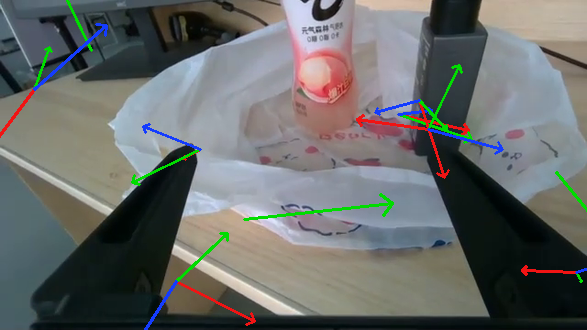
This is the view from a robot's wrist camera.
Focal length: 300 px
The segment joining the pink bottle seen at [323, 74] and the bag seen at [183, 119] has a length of 13.1 centimeters.
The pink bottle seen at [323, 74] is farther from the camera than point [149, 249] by 19.2 centimeters.
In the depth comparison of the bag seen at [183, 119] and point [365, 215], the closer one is point [365, 215].
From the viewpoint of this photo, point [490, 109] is 25.1 centimeters away.
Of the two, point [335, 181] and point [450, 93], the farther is point [450, 93].
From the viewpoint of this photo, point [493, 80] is 25.3 centimeters away.
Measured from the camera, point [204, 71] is 27.9 centimeters away.
